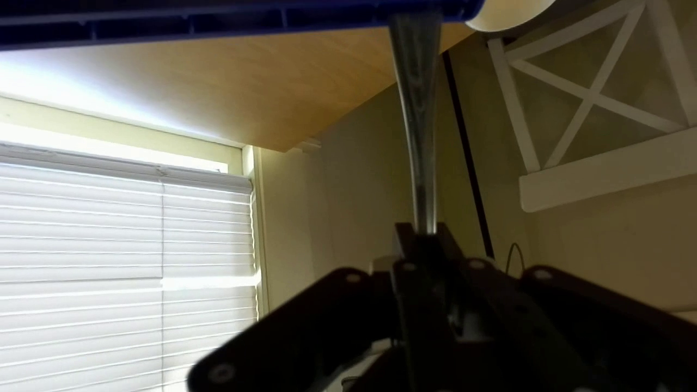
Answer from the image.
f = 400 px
camera distance difference the surface at [356, 237] vs the surface at [272, 130] ... 9.7 in.
distance camera to the surface at [29, 65] ... 20.6 in.
the surface at [203, 294] camera range ... 28.6 in.
the surface at [375, 121] depth (from camera) ... 45.4 in.
range the surface at [375, 121] to the surface at [272, 130] ... 18.3 in.
the surface at [478, 52] vs the surface at [330, 138] depth delta ... 6.1 in.
Euclidean distance the surface at [330, 138] to the surface at [478, 52] ... 20.8 in.
